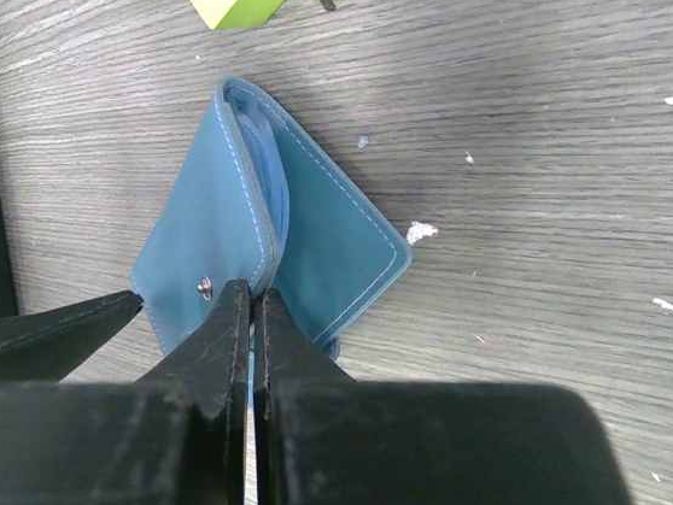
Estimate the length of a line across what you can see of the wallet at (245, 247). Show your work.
Actual size ~ 7.7 cm
Edge pixels: (172, 188), (345, 327)
Apparent size = sqrt((345 - 172)**2 + (327 - 188)**2) = 222 px
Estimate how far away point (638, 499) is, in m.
0.15
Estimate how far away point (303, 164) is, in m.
0.16
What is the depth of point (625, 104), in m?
0.12
